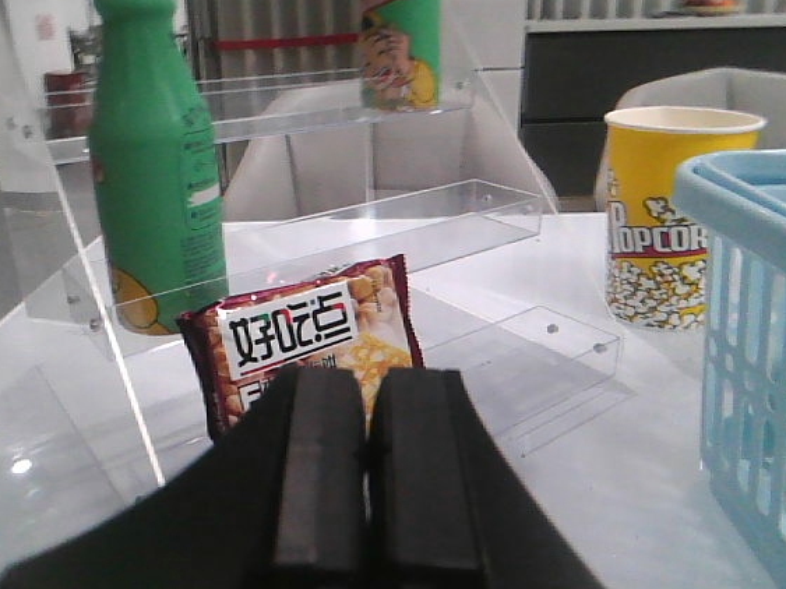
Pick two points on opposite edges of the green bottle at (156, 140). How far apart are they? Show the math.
True span ≈ 6.2 cm
Opposite edges: (90, 149), (213, 133)
Span in pixels = √((213 - 90)² + (149 - 133)²) = 124 px
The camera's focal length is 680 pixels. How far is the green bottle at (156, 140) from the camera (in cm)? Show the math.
Distance from the camera = focal length · true span / span in pixels = 680 · 6.2 / 124 = 34.0 cm
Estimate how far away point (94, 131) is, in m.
0.352
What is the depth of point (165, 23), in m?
0.345
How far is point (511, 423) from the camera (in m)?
0.469
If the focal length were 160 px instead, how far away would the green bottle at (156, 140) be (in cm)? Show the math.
Distance from the camera = focal length · true span / span in pixels = 160 · 6.2 / 124 = 8.0 cm
